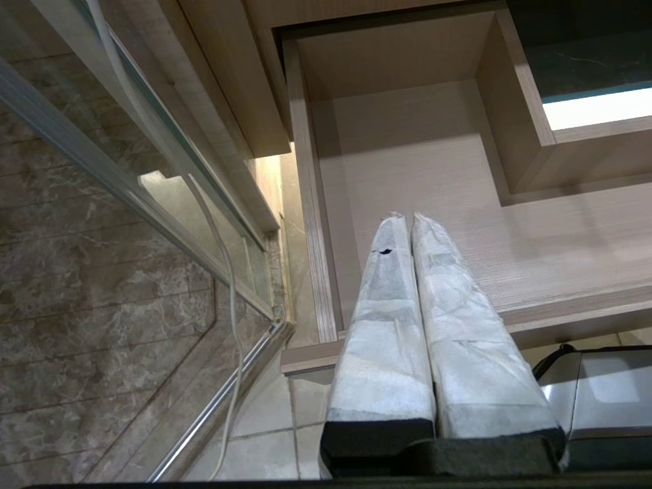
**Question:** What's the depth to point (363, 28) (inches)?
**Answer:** approx. 20.6 in

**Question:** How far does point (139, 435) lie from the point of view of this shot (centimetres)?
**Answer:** approx. 73.8 cm

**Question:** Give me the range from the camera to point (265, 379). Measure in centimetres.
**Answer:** approx. 76.8 cm

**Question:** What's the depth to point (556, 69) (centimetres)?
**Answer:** approx. 65.6 cm

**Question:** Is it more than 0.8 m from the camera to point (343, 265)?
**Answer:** no

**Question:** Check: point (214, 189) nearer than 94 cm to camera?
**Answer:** yes

